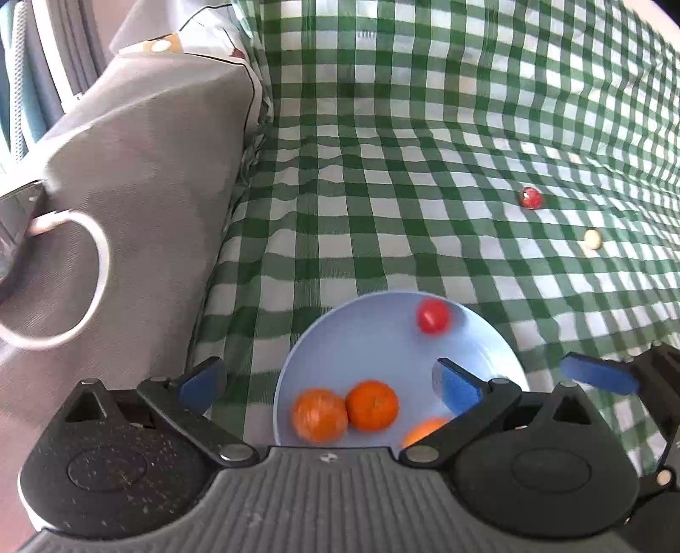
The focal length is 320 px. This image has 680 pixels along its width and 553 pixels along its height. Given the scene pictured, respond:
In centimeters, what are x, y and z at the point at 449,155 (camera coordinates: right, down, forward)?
(17.7, -19.5, 42.8)

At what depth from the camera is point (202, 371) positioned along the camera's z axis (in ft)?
0.36

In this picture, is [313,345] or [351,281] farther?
[351,281]

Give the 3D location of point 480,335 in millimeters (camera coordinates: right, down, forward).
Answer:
(125, 43, 244)

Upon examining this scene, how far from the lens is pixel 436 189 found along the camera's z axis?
1.249 ft

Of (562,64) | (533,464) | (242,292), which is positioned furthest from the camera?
(562,64)

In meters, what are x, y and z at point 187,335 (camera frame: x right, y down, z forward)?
(-0.108, 0.038, 0.217)

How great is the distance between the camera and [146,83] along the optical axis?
0.22m

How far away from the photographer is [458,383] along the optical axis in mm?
109

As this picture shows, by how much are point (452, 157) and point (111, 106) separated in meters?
0.44

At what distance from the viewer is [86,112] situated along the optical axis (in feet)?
0.61

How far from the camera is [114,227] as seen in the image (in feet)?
0.50

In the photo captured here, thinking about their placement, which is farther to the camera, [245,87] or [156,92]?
[245,87]

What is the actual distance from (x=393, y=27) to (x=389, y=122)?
168 millimetres

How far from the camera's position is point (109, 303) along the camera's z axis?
137 mm

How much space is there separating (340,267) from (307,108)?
314mm

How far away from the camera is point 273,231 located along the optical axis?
32.4 centimetres

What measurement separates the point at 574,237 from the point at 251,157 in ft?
1.52

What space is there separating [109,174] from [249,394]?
0.616ft

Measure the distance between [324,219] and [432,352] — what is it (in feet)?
0.59

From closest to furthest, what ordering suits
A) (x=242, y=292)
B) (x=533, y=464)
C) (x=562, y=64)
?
(x=533, y=464) → (x=242, y=292) → (x=562, y=64)

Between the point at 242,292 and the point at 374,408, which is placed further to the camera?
the point at 242,292

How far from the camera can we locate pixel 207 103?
0.25m
